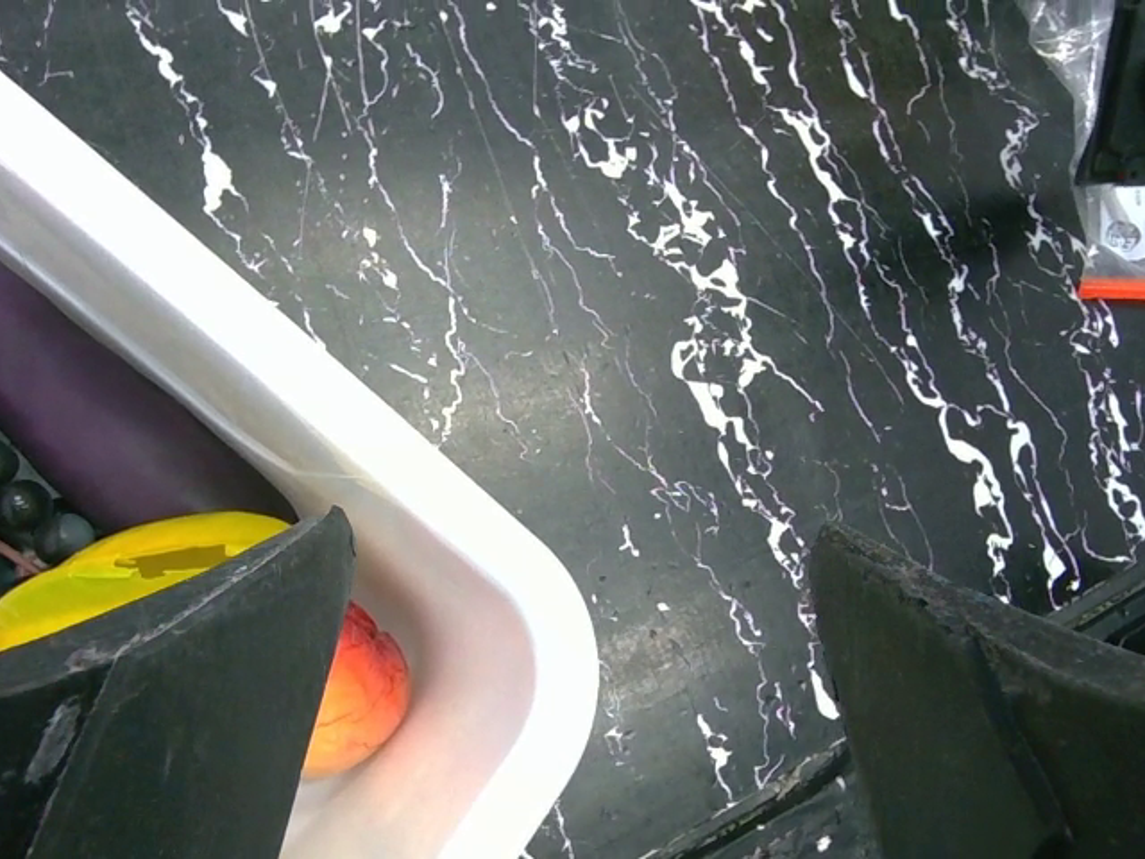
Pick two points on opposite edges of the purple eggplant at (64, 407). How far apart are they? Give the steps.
Actual size ≈ 4.3 cm
Edges: (25, 454), (111, 353)
Size in the image = sqrt((111 - 25)^2 + (454 - 353)^2) = 133 px
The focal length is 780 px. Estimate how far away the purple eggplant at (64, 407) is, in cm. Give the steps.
Distance = focal length * actual size / size in the image = 780 * 4.3 / 133 = 25.2 cm
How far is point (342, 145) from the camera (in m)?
0.35
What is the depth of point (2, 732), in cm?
6.2
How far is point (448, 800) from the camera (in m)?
0.20
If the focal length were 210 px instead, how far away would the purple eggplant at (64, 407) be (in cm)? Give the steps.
Distance = focal length * actual size / size in the image = 210 * 4.3 / 133 = 6.8 cm
